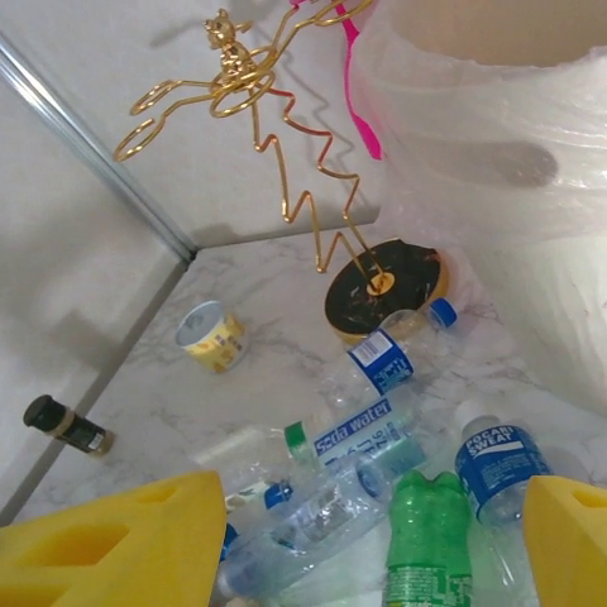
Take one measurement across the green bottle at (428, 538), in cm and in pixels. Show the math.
Actual span: about 5.1 cm
Edge pixels: (392, 538), (465, 538)
Span in pixels = 465 - 392 = 73 px
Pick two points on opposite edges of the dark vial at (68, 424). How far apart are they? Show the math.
Actual span: about 11.1 cm
Edge pixels: (27, 405), (111, 445)
Span in pixels = sqrt((111 - 27)^2 + (445 - 405)^2) = 93 px
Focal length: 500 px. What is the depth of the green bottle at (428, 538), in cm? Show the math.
Depth = focal length * actual span / span in pixels = 500 * 5.1 / 73 = 34.9 cm
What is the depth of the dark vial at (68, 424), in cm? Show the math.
Depth = focal length * actual span / span in pixels = 500 * 11.1 / 93 = 59.7 cm
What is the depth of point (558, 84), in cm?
17.7
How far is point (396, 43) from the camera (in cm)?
24.5
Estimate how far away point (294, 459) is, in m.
0.46
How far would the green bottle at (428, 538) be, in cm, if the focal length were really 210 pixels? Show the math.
Depth = focal length * actual span / span in pixels = 210 * 5.1 / 73 = 14.7 cm
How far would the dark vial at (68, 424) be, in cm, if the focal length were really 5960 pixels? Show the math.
Depth = focal length * actual span / span in pixels = 5960 * 11.1 / 93 = 711.4 cm
